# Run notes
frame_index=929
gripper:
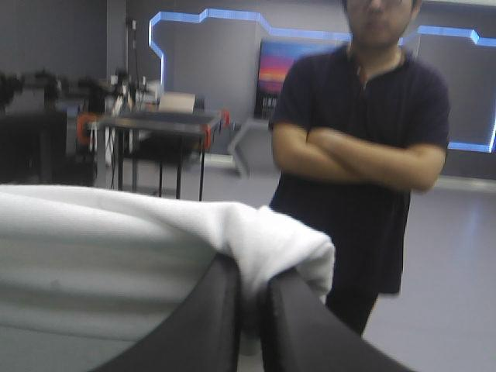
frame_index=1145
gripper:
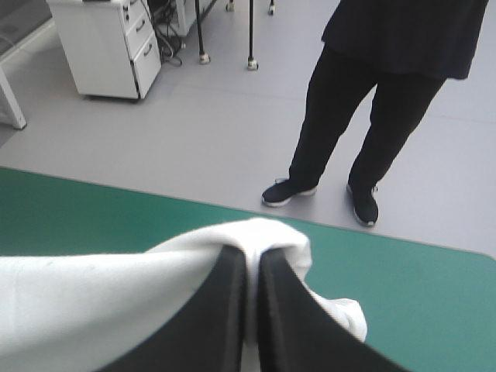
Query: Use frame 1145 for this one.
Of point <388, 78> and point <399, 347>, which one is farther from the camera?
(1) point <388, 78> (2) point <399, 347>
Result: 1
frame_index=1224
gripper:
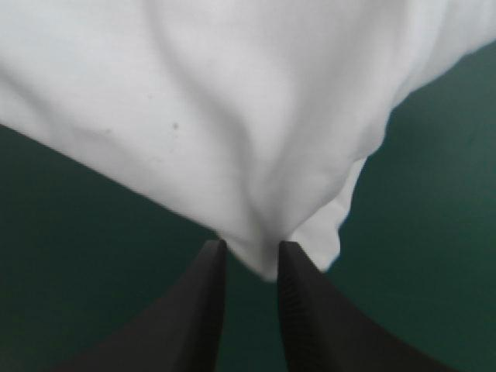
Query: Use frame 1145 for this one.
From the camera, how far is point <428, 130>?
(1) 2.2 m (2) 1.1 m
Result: 1
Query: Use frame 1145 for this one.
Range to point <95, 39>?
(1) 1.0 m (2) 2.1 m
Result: 2
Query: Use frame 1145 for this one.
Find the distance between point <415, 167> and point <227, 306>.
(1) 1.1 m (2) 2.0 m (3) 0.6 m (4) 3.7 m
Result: 2
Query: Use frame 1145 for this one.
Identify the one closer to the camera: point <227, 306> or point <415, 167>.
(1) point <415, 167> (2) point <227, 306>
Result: 2
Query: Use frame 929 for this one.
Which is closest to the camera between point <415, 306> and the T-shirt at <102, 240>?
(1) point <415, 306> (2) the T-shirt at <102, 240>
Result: 2
